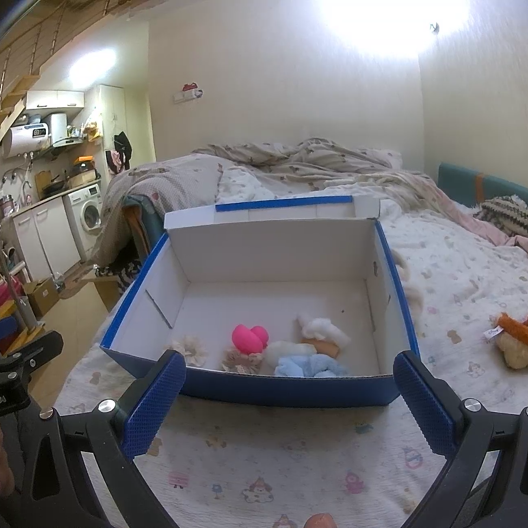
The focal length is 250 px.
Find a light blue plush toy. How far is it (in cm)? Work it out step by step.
Pixel: (319, 365)
Opposite edges: (277, 365), (341, 365)
Apparent size = 341 - 277 = 64 px
Actual size ~ 7.6 cm
Depth = focal length * actual size / apparent size = 250 * 7.6 / 64 = 29.7 cm
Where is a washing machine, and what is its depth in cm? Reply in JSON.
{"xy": [89, 228], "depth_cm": 214.0}
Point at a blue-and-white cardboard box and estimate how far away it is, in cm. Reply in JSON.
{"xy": [226, 266], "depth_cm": 42.1}
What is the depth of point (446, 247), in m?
0.643
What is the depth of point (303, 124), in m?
1.524
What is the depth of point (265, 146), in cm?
150.6
